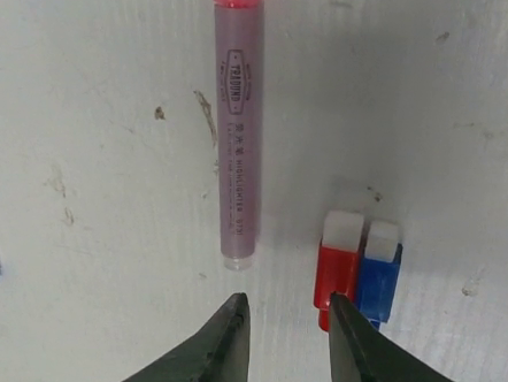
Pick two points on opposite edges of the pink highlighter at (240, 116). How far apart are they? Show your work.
Actual span ≈ 1.3 cm
Endpoints: (217, 116), (261, 116)
Apparent span = 261 - 217 = 44 px
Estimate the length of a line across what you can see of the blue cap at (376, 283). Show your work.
Actual span ≈ 1.2 cm
Endpoints: (358, 280), (396, 287)
Apparent span = sqrt((396 - 358)^2 + (287 - 280)^2) = 39 px
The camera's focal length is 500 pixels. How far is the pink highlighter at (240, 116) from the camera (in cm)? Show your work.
Distance from the camera = focal length * actual span / apparent span = 500 * 1.3 / 44 = 14.8 cm
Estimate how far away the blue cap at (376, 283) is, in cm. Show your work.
Distance from the camera = focal length * actual span / apparent span = 500 * 1.2 / 39 = 15.4 cm
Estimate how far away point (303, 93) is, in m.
0.140
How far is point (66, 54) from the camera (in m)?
0.153
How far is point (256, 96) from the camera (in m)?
0.141
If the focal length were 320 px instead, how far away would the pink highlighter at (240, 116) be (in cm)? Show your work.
Distance from the camera = focal length * actual span / apparent span = 320 * 1.3 / 44 = 9.5 cm
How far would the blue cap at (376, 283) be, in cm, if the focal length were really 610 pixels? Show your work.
Distance from the camera = focal length * actual span / apparent span = 610 * 1.2 / 39 = 18.8 cm
